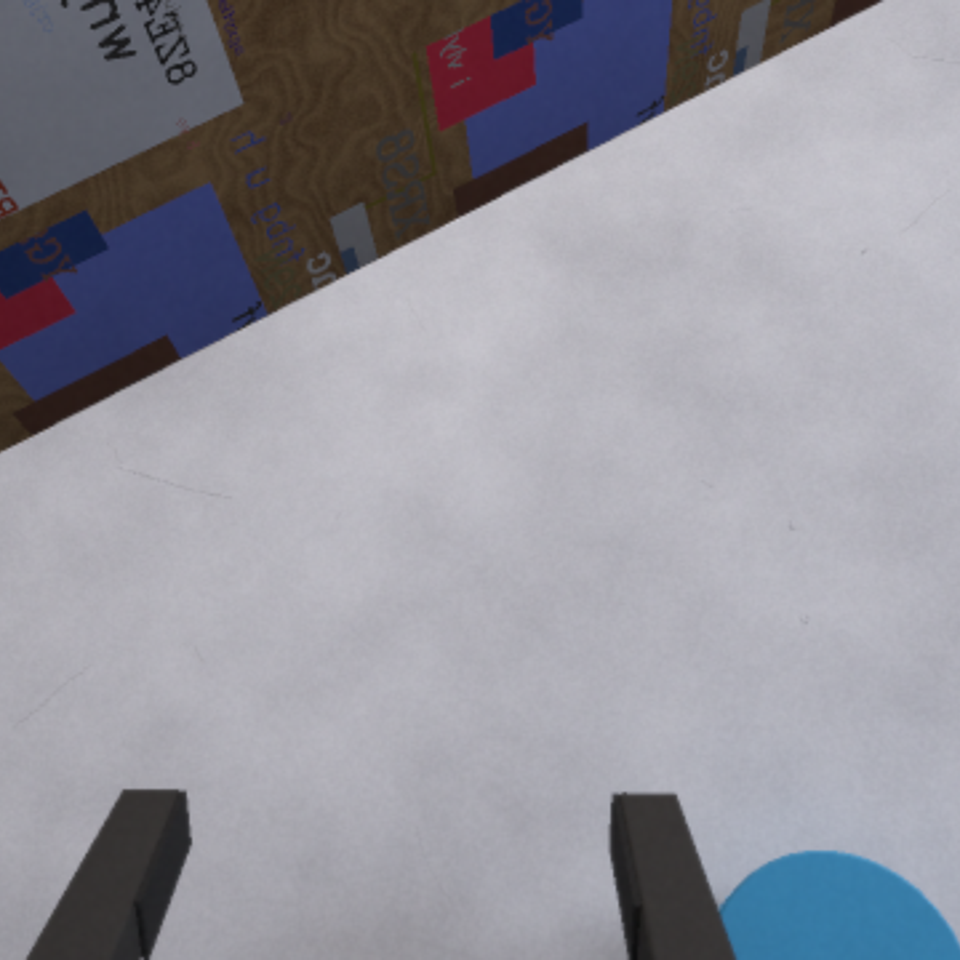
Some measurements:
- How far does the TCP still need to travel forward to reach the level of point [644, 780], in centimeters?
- 2.5 centimeters
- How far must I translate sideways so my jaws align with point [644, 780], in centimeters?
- Right 4.0 centimeters
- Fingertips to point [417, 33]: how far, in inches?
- 17.6 inches
